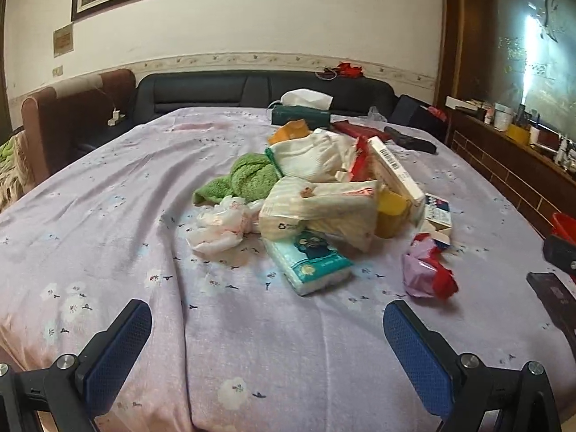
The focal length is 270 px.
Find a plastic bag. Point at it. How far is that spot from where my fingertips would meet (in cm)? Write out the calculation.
Where the fingertips would meet: at (268, 293), depth ~ 13.1 cm
Plastic bag: at (224, 224), depth ~ 23.4 cm
Ahead = object depth - fingertip depth = 23.4 - 13.1 = 10.3 cm
Right of the fingertips ~ -3.8 cm
Down from the fingertips ~ -3.3 cm
Distance = sqrt(ahead**2 + right**2 + down**2) = sqrt(10.3**2 + (-3.8)**2 + (-3.3)**2) = 11.5 cm
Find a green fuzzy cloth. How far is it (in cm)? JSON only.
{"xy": [251, 178], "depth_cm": 30.1}
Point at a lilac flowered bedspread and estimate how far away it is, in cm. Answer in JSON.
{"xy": [251, 381], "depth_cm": 14.5}
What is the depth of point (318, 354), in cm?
16.3
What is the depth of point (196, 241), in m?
0.24
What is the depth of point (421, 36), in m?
1.39
